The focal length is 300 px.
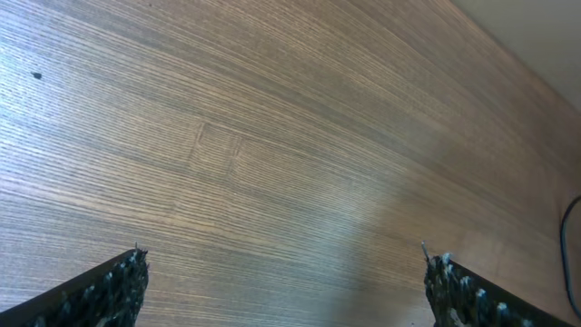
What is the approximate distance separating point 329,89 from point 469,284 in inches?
10.54

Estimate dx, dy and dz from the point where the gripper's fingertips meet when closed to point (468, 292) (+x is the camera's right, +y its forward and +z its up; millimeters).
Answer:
(46, -21, 1)

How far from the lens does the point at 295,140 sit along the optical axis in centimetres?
30.1

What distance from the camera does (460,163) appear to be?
0.411 m

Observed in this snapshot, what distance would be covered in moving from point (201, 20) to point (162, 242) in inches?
7.73

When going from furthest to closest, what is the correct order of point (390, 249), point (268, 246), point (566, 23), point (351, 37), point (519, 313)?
point (566, 23) > point (390, 249) > point (351, 37) > point (268, 246) > point (519, 313)

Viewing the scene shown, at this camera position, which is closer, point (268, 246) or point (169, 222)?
point (169, 222)

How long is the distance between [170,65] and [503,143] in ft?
1.577

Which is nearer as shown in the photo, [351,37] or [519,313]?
[519,313]

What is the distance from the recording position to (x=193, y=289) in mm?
258

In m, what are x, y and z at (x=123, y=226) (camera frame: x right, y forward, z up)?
(-0.134, 0.235, -0.050)

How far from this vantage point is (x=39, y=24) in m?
0.213

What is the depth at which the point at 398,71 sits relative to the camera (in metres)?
0.361

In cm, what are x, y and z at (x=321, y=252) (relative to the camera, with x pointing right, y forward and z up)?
(3.3, 31.4, -9.4)

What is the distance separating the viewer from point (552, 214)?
1.695 ft

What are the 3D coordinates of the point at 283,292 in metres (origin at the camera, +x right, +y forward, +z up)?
(-0.008, 0.295, -0.129)

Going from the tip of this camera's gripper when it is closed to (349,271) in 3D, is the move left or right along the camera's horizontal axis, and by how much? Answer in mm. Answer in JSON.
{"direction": "right", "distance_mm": 66}

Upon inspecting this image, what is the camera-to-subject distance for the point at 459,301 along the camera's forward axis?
0.078m

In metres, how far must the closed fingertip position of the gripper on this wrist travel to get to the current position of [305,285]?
0.230

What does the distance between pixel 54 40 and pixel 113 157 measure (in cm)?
9.5

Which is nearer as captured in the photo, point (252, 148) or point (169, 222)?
point (169, 222)

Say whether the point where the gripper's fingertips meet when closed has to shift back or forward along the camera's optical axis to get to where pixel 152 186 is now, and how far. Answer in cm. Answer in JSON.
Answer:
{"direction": "forward", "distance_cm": 14.9}

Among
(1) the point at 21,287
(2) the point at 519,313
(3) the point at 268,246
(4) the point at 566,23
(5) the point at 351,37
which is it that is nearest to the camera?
(2) the point at 519,313

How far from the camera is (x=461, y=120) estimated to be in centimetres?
41.1

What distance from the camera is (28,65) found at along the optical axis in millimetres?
210

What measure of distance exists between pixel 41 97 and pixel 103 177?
7.1 cm

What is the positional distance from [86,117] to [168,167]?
70mm
